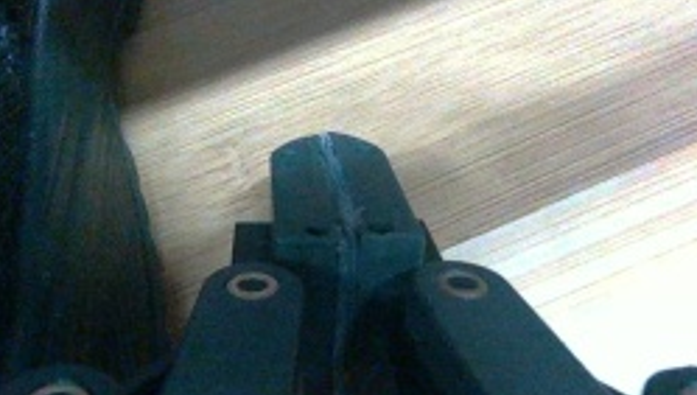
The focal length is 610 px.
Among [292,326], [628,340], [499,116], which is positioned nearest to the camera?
[292,326]

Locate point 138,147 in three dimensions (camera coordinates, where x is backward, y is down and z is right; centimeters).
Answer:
(-12.8, -1.1, -4.6)

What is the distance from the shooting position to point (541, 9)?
0.469 feet

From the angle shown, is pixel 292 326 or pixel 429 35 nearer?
pixel 292 326

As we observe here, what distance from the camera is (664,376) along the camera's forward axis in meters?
0.063

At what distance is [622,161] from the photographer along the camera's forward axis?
122mm

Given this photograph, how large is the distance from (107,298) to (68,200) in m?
0.016

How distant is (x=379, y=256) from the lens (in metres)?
0.078

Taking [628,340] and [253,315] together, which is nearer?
[253,315]

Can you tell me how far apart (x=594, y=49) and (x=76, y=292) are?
11.6 cm

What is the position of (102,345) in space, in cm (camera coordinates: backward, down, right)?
(-7.3, 1.8, -3.1)

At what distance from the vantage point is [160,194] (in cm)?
12.2

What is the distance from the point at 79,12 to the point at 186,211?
4.4cm

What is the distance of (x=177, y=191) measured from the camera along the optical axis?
122mm

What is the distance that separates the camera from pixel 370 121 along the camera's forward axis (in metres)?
0.129

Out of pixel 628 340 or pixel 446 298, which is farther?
pixel 628 340

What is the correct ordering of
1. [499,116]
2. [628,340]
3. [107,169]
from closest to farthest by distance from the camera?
[107,169] → [628,340] → [499,116]

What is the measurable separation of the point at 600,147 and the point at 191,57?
0.090 m

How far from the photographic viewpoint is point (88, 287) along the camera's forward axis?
73 millimetres

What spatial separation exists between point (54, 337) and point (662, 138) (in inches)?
4.45

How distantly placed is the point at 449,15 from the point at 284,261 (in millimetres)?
88

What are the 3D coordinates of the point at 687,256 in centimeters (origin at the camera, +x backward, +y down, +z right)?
(-11.3, 1.0, 5.8)

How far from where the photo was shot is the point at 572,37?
0.454ft
